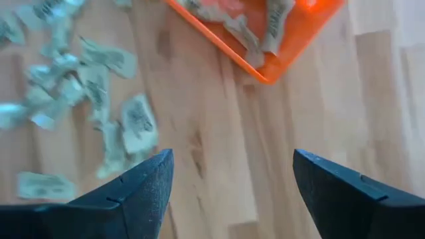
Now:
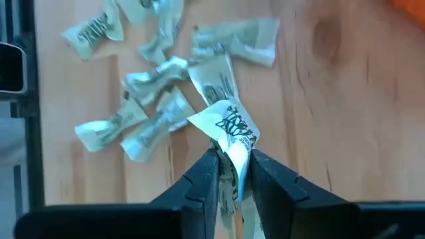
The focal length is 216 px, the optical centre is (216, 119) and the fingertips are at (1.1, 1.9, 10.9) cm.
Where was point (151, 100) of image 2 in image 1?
[52, 84]
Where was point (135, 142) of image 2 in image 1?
[43, 116]
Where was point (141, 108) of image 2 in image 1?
[45, 91]
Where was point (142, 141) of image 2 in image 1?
[49, 115]
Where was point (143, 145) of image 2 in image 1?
[50, 118]
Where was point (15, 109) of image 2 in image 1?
out of view
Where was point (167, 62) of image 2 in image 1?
[62, 58]
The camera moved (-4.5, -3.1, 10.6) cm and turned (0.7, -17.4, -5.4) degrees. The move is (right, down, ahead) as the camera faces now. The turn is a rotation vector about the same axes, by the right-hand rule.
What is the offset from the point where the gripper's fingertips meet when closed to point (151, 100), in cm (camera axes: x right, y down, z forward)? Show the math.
In image 1: (52, 84)
Lens distortion: small
Without the rotation = (52, 84) rotated by (-0.7, 17.4, 5.4) degrees = (141, 82)
Disparity in y = 82 - 100 = -18 px
Pixels from centre = 82 - 119 = -37 px
Depth = (focal length * move down - pixels from centre * move ahead) / disparity = (216 * (-3.1) - (-37) * 10.6) / (-18) = (-669.6 - (-392.2)) / (-18) = -277.4 / (-18) = 15.4 cm
Right of the camera = (x - centre x) * depth / focal length = (151 - 216) * 15.4 / 216 = -4.6 cm
Down from the camera = (y - centre y) * depth / focal length = (100 - 119) * 15.4 / 216 = -1.4 cm
Offset = (right, down, depth) - fingertips = (-4.6, -1.4, 15.4) - (1.1, 1.9, 10.9) = (-5.7, -3.3, 4.5) cm
Is that point where the fingertips would close? no
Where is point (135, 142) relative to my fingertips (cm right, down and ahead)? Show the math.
In image 1: (43, 116)
Lens distortion: small
Without the rotation = (43, 116) rotated by (-0.7, 17.4, 5.4) degrees = (133, 108)
Disparity in y = 108 - 142 = -34 px
Pixels from centre = 108 - 119 = -11 px
Depth = (focal length * move down - pixels from centre * move ahead) / disparity = (216 * (-3.1) - (-11) * 10.6) / (-34) = (-669.6 - (-116.6)) / (-34) = -553 / (-34) = 16.3 cm
Right of the camera = (x - centre x) * depth / focal length = (135 - 216) * 16.3 / 216 = -6.1 cm
Down from the camera = (y - centre y) * depth / focal length = (142 - 119) * 16.3 / 216 = 1.7 cm
Offset = (right, down, depth) - fingertips = (-6.1, 1.7, 16.3) - (1.1, 1.9, 10.9) = (-7.2, -0.2, 5.4) cm
Is that point where the fingertips would close? no
